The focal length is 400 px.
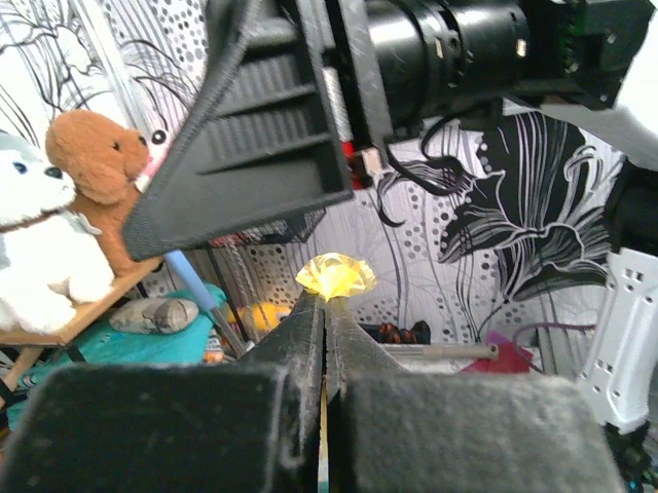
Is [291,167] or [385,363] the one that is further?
[291,167]

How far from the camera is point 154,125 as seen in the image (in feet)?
2.77

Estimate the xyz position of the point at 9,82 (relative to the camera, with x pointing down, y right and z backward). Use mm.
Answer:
(-272, -509, -629)

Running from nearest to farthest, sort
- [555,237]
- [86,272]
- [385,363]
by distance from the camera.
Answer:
[385,363]
[86,272]
[555,237]

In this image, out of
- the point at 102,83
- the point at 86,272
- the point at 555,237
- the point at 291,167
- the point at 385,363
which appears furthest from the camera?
the point at 102,83

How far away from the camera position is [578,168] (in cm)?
62.7

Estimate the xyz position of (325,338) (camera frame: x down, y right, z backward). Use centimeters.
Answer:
(2.1, -0.1, -9.8)

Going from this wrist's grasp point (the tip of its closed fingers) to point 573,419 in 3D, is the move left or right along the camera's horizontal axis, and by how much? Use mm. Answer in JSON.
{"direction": "right", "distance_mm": 22}

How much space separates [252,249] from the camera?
3.101 feet

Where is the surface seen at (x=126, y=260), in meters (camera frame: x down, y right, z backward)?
(0.010, -0.283, -0.555)

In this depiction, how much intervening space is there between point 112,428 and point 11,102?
81.4 cm

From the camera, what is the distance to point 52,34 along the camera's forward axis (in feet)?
2.28

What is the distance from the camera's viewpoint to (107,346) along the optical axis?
1.984ft

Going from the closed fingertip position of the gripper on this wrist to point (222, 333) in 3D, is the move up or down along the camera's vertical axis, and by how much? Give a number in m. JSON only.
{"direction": "down", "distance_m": 0.114}

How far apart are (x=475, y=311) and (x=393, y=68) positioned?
0.75m

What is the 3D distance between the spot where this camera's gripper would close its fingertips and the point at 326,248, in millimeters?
725

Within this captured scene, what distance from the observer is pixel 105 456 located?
0.03 meters

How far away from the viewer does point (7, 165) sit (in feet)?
1.41

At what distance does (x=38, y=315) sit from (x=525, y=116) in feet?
2.35

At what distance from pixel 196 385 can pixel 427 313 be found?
2.883 ft

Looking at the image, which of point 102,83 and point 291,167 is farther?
point 102,83

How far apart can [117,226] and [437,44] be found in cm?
51.9

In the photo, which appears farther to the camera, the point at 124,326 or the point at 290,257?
the point at 290,257

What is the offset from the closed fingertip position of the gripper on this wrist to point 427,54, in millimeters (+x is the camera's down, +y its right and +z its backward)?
(-100, 43, -19)

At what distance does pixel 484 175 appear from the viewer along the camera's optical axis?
0.68 meters

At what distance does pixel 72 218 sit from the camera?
0.50 m

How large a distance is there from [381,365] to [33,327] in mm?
519
